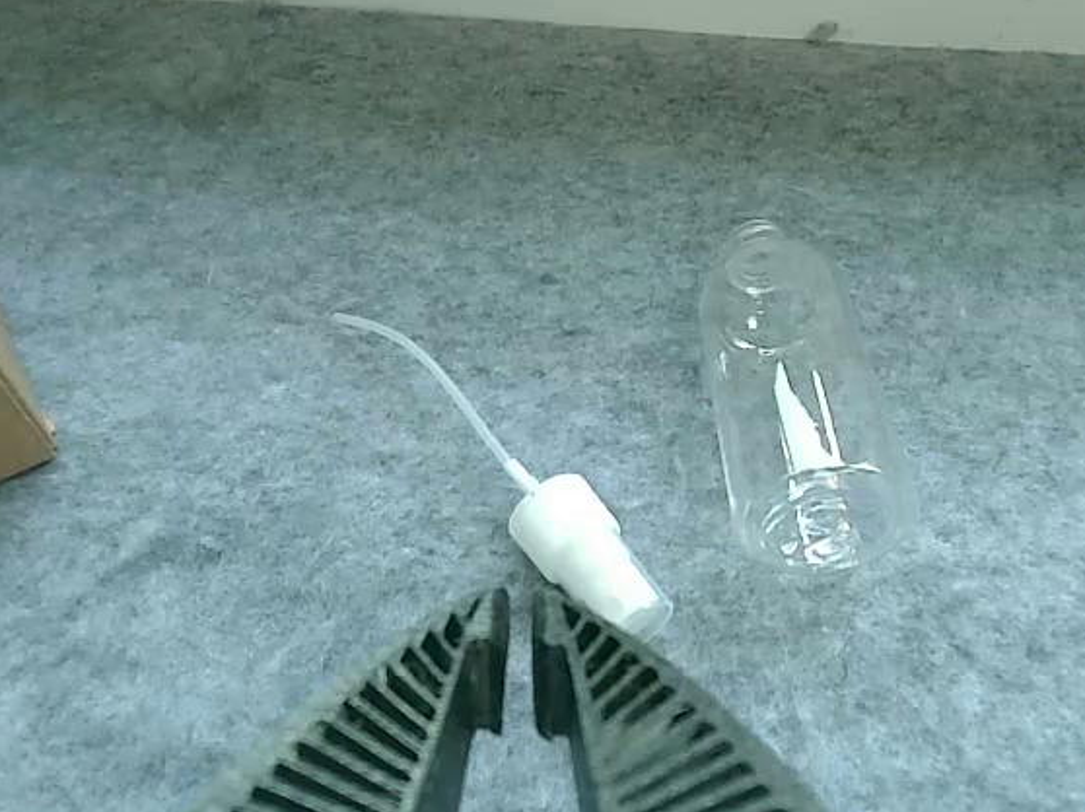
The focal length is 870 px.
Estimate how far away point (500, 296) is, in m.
0.287
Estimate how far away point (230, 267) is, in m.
0.301
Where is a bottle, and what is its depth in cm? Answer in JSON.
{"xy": [819, 492], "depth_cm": 23.3}
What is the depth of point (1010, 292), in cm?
28.3
